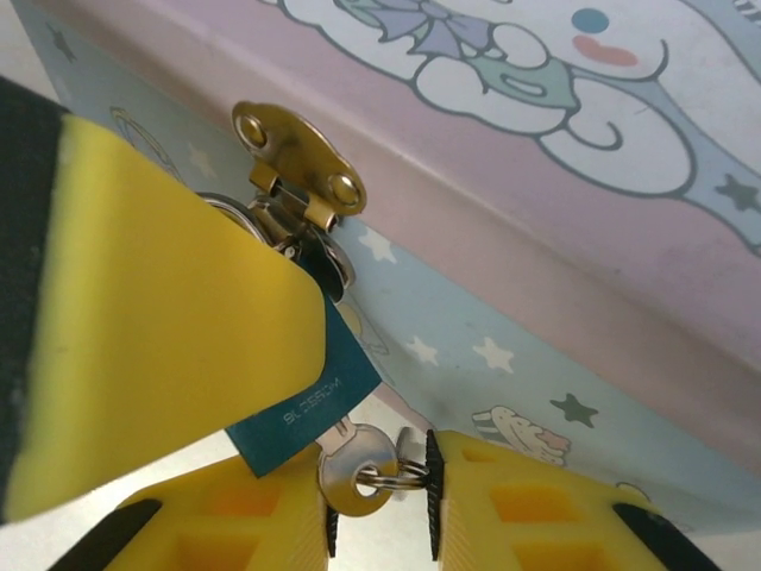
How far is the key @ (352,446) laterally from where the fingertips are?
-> Left: 0.5 centimeters.
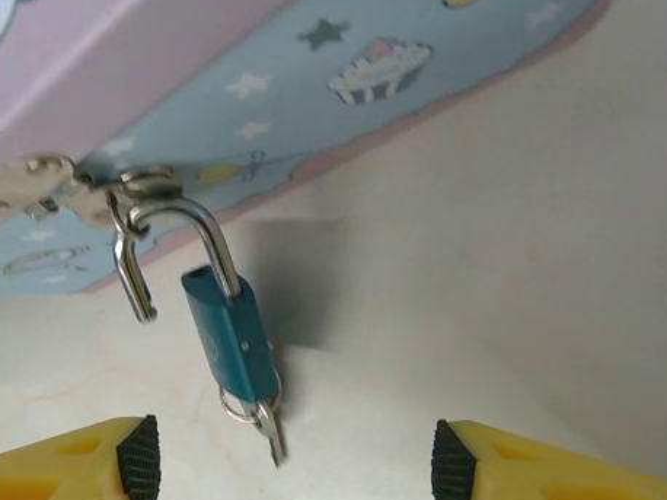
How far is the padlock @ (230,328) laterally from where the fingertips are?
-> Left: 1.3 centimeters.
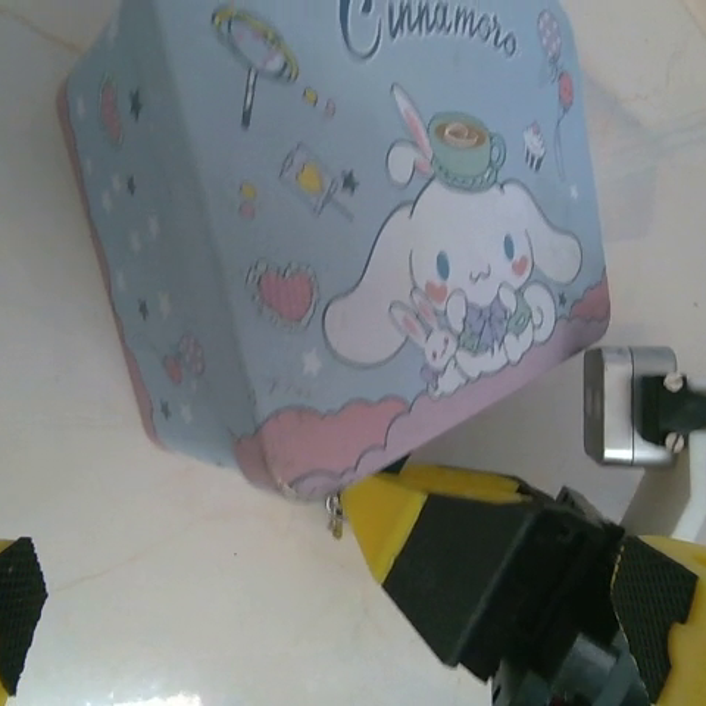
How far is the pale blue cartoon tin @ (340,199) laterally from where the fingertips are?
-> Right: 0.4 centimeters.
